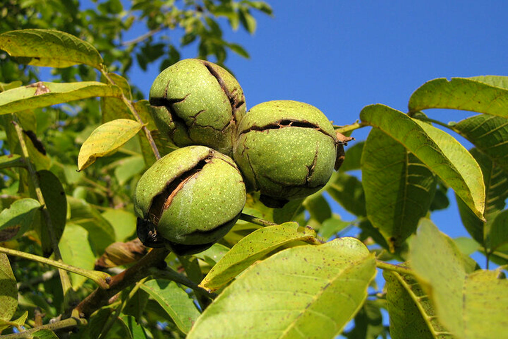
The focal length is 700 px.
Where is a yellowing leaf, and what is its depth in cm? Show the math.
Position in the image: (106, 140)
Edge pixels: (78, 160), (135, 120)
Size in the image = √((135 − 78)² + (160 − 120)²) = 70 px
Physical size ≈ 3.1 cm
Depth = focal length × physical size ÷ size in the image = 700 × 3.1 ÷ 70 = 31.0 cm
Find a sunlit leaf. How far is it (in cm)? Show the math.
Position in the image: (394, 187)
Edge pixels: (379, 129), (405, 238)
Size in the image = √((405 − 379)² + (238 − 129)²) = 112 px
Physical size ≈ 6.3 cm
Depth = focal length × physical size ÷ size in the image = 700 × 6.3 ÷ 112 = 39.4 cm
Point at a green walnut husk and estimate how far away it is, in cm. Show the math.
Position in the image: (189, 199)
Edge pixels: (138, 235), (236, 166)
Size in the image = √((236 − 138)² + (235 − 166)²) = 120 px
Physical size ≈ 5.0 cm
Depth = focal length × physical size ÷ size in the image = 700 × 5.0 ÷ 120 = 29.2 cm
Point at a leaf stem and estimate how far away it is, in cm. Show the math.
Position in the image: (44, 212)
Edge pixels: (13, 114), (70, 302)
Size in the image = √((70 − 13)² + (302 − 114)²) = 196 px
Physical size ≈ 10.3 cm
Depth = focal length × physical size ÷ size in the image = 700 × 10.3 ÷ 196 = 36.8 cm
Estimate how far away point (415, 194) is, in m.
0.39
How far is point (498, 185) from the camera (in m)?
0.41
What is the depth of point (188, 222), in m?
0.28
